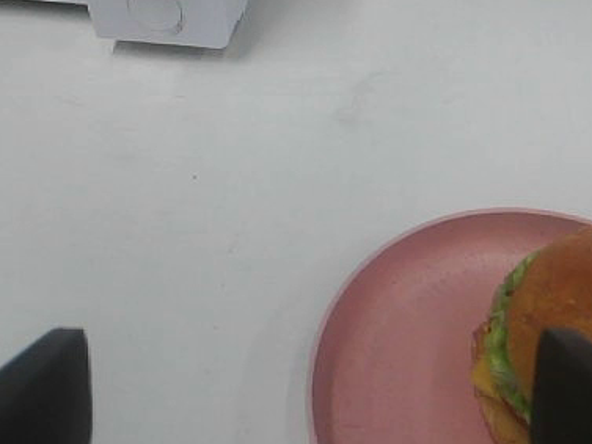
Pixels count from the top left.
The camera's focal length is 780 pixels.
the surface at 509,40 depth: 21.6 inches
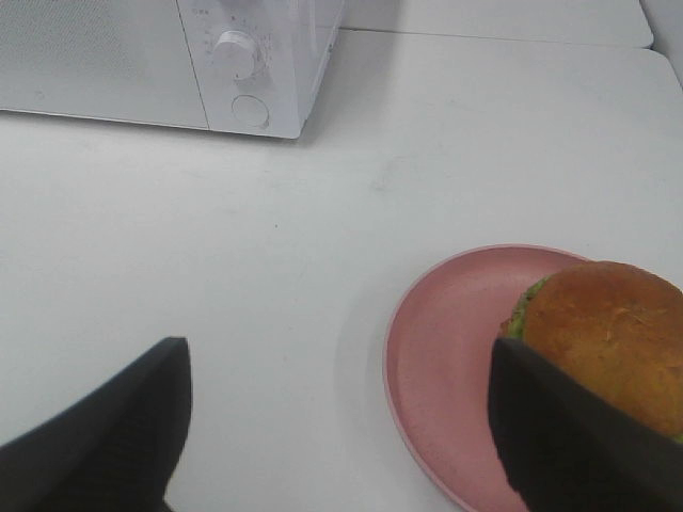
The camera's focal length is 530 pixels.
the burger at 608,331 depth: 11.3 inches
